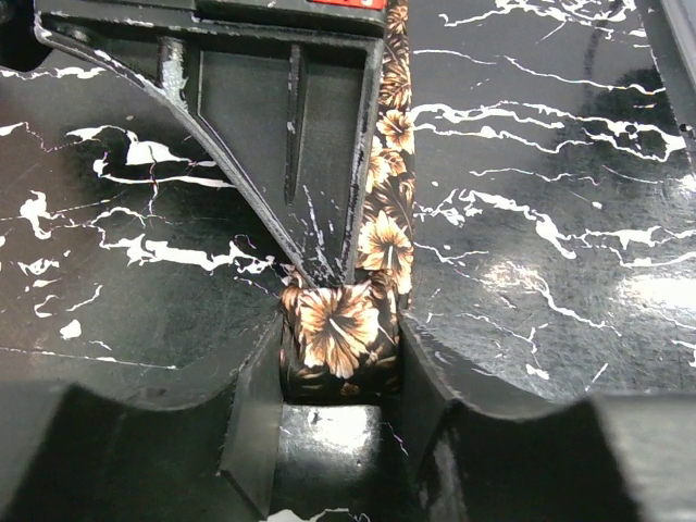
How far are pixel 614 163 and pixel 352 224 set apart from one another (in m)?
0.15

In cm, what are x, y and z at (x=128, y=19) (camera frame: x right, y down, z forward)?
(-6.0, -6.7, 11.4)

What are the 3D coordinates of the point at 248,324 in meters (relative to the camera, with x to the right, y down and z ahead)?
(-0.036, 0.021, 0.152)

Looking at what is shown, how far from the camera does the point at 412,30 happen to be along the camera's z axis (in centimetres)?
23.2

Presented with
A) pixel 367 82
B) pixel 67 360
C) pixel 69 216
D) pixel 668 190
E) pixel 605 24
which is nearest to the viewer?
pixel 367 82

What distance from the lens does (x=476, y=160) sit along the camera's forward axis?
0.641 ft

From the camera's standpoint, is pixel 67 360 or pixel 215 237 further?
pixel 215 237

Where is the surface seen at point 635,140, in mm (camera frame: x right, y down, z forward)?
(143, -62, 209)

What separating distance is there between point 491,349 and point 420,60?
0.509ft

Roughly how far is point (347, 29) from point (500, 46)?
0.16 meters

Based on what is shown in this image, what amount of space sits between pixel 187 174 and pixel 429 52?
0.14 meters

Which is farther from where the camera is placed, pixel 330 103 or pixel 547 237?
pixel 547 237

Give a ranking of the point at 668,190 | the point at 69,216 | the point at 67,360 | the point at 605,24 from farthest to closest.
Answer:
the point at 605,24
the point at 668,190
the point at 69,216
the point at 67,360

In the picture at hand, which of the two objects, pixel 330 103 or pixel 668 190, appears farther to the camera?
pixel 668 190

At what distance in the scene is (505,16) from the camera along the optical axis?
9.64 inches

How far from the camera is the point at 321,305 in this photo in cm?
13.2

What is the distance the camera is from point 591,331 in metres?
0.16

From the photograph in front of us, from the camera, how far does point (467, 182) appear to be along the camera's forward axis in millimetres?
189

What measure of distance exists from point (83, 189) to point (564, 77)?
0.24 meters

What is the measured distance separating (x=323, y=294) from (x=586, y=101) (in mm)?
183

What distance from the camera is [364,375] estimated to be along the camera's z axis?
0.411ft

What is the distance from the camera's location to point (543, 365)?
155 mm

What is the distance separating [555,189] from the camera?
0.19 meters
